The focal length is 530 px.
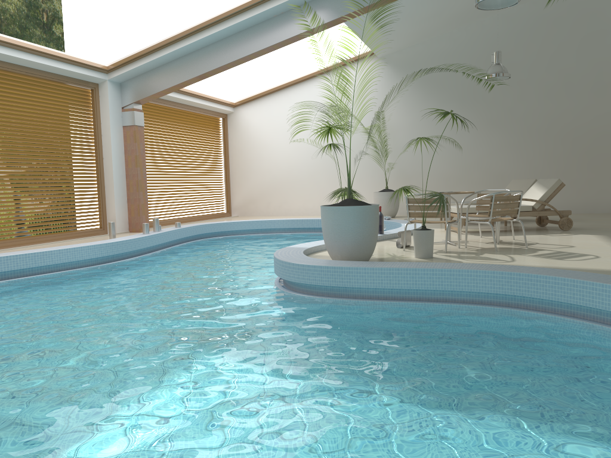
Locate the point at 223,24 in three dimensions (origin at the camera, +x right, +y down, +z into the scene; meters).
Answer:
(-1.47, -3.66, 9.48)

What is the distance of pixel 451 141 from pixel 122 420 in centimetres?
1101

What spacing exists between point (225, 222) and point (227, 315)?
758 cm

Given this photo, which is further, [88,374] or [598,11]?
[598,11]

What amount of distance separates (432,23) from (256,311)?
9.85 metres

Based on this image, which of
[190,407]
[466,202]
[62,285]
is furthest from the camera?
[466,202]

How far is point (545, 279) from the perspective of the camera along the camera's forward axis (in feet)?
14.5

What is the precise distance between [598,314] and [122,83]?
9654 mm

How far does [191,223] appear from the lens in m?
13.3

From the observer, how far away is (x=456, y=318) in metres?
4.41

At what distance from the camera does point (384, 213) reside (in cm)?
1302

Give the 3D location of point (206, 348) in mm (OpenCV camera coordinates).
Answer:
(-706, 855, 3784)

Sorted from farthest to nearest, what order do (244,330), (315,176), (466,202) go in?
(315,176), (466,202), (244,330)

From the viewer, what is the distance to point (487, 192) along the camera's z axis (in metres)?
13.3

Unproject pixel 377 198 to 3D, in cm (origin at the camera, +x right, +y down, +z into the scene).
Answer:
(177, -74, 1304)

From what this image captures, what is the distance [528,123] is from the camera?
1280 centimetres

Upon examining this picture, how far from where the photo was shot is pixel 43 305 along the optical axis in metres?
5.38

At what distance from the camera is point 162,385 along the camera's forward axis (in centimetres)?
310

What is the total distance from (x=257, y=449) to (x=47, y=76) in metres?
9.01

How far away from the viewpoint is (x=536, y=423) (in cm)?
248

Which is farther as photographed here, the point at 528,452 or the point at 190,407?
the point at 190,407

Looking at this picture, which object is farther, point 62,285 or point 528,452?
point 62,285

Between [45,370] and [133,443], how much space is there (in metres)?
1.36
